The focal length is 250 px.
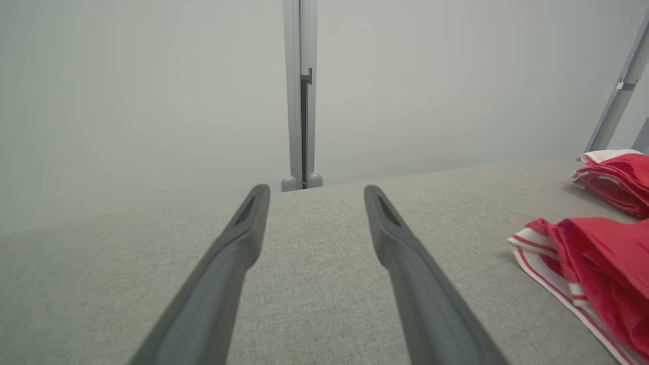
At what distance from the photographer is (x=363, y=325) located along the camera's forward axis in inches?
6.69

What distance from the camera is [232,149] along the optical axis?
586 mm

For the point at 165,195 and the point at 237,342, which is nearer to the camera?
the point at 237,342

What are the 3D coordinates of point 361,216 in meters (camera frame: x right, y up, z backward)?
(0.042, -0.050, -0.289)

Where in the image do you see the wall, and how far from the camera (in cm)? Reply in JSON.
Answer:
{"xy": [152, 92], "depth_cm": 49.2}

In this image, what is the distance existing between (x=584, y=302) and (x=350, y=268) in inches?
6.98

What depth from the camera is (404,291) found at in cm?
6.6

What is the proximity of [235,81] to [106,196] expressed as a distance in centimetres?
40.4

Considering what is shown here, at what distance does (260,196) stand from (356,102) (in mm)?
560

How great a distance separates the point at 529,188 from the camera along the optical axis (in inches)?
13.94

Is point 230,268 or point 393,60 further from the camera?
point 393,60

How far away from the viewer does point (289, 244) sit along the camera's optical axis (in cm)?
24.7

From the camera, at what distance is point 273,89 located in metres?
0.551

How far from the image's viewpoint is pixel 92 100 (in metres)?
0.470

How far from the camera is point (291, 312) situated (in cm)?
17.9

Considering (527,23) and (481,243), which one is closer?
(481,243)

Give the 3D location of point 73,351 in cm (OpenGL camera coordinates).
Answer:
(-16.7, -11.9, -15.1)

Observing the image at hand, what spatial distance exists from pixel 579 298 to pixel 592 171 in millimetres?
238
